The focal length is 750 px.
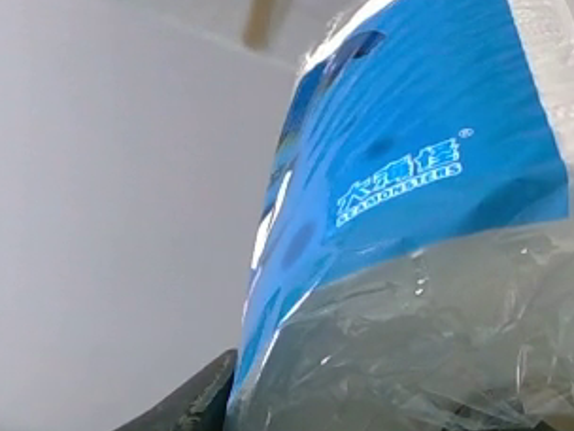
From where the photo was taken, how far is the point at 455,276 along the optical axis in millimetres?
91

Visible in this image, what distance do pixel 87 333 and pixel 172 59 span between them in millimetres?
291

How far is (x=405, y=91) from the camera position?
0.124m

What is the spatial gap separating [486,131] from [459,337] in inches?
1.15

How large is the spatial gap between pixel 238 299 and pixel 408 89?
0.615 metres

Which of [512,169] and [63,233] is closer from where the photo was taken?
[512,169]

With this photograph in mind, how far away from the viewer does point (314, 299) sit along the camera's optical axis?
0.314 ft

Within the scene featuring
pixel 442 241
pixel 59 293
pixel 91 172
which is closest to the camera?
pixel 442 241

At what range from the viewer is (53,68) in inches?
25.54

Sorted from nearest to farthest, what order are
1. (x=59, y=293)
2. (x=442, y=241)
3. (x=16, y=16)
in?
(x=442, y=241)
(x=16, y=16)
(x=59, y=293)

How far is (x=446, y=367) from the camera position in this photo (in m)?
0.098

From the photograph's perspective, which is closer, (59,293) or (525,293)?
(525,293)

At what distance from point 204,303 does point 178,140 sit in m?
0.164

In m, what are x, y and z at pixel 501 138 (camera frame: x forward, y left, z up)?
(0.100, -0.029, 0.010)

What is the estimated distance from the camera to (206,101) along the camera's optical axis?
2.130 feet

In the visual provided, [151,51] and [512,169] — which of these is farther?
[151,51]

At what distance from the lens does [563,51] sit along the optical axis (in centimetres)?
11.9

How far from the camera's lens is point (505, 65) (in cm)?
11.8

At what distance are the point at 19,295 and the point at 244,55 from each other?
325 millimetres

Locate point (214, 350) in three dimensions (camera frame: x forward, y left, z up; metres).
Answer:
(0.754, 0.072, -0.137)

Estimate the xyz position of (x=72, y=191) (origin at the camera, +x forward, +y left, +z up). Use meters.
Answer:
(0.693, 0.189, 0.019)

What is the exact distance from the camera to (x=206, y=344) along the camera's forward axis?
752 mm

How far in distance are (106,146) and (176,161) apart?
61 mm
